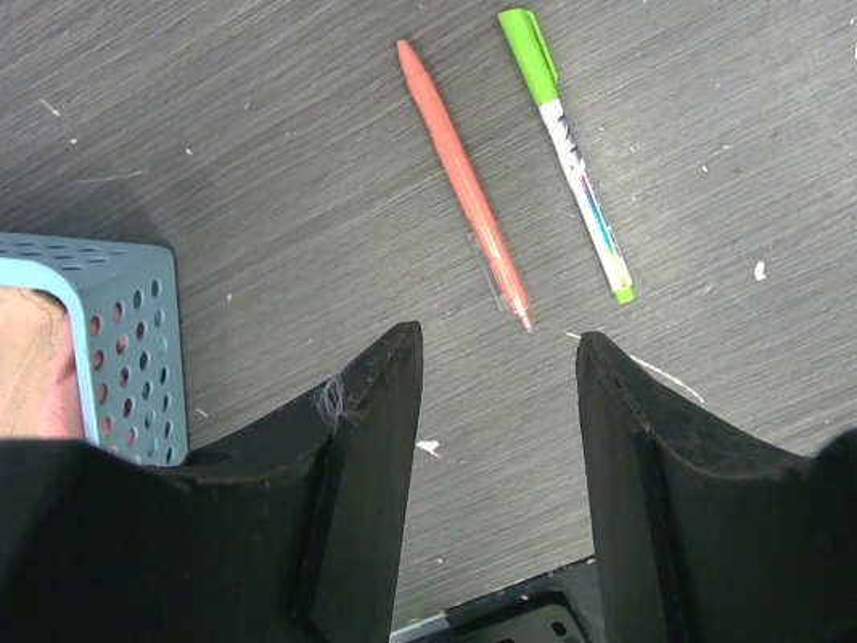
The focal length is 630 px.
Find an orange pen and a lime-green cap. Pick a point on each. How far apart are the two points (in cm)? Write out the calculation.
Orange pen: at (417, 79), depth ≈ 27.3 cm
Lime-green cap: at (518, 23), depth ≈ 26.4 cm
Offset in the image plane ≈ 4.8 cm
Depth offset = 27.3 − 26.4 = 0.9 cm
Total distance = √(offset in the image plane² + depth offset²) = √(4.8² + 0.9²) = 4.9 cm
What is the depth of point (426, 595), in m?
0.359
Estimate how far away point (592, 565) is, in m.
0.349
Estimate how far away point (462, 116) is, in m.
0.285
